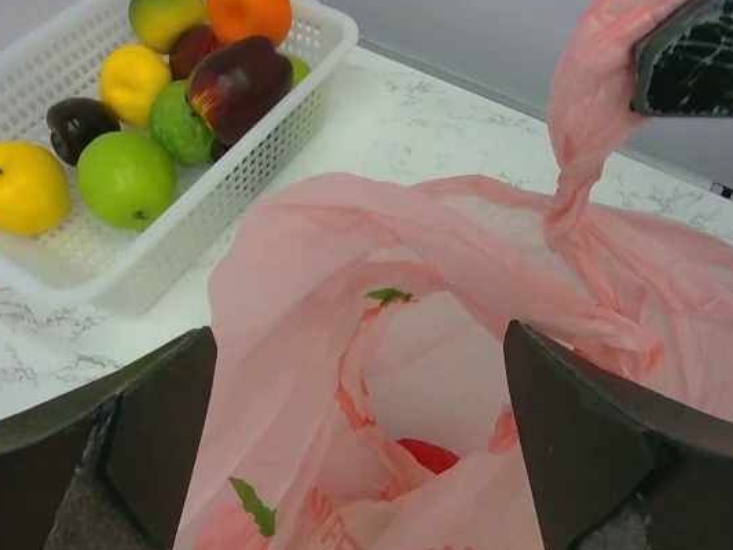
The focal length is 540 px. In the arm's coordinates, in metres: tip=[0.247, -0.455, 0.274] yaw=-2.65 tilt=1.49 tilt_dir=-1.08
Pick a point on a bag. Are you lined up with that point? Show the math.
Bag: at (330, 318)
Going straight down, the gripper lands at: (380, 520)
Error right in the image ≈ -0.013 m
Error up in the image ≈ 0.037 m
Image right, in the arm's axes = (cos(yaw), sin(yaw)) = (cos(-2.65), sin(-2.65)) = (-0.882, -0.472)
Image up, in the arm's axes = (-sin(yaw), cos(yaw)) = (0.472, -0.882)
Move = error right · image right + error up · image up = -0.013 · (-0.882, -0.472) + 0.037 · (0.472, -0.882) = (0.029, -0.026) m
Target = tip + move = (0.247, -0.455) + (0.029, -0.026) = (0.276, -0.481) m
Length of the move = √(0.029² + (-0.026)²) = 0.039 m
Lined up (within 0.02 m)? 0.039 ≥ 0.02, so no
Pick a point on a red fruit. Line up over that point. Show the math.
Red fruit: at (244, 77)
Going straight down, the gripper lands at: (380, 520)
Error right in the image ≈ -0.094 m
Error up in the image ≈ 0.285 m
Image right, in the arm's axes = (cos(yaw), sin(yaw)) = (cos(-2.65), sin(-2.65)) = (-0.882, -0.472)
Image up, in the arm's axes = (-sin(yaw), cos(yaw)) = (0.472, -0.882)
Move = error right · image right + error up · image up = -0.094 · (-0.882, -0.472) + 0.285 · (0.472, -0.882) = (0.217, -0.207) m
Target = tip + move = (0.247, -0.455) + (0.217, -0.207) = (0.464, -0.662) m
Length of the move = √(0.217² + (-0.207)²) = 0.300 m
Already lined up (within 0.02 m)? 0.300 ≥ 0.02, so no
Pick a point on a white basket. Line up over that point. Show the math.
White basket: at (83, 263)
Going straight down, the gripper lands at: (380, 520)
Error right in the image ≈ -0.256 m
Error up in the image ≈ 0.208 m
Image right, in the arm's axes = (cos(yaw), sin(yaw)) = (cos(-2.65), sin(-2.65)) = (-0.882, -0.472)
Image up, in the arm's axes = (-sin(yaw), cos(yaw)) = (0.472, -0.882)
Move = error right · image right + error up · image up = -0.256 · (-0.882, -0.472) + 0.208 · (0.472, -0.882) = (0.324, -0.063) m
Target = tip + move = (0.247, -0.455) + (0.324, -0.063) = (0.571, -0.518) m
Length of the move = √(0.324² + (-0.063)²) = 0.330 m
Already lined up (within 0.02 m)? 0.330 ≥ 0.02, so no
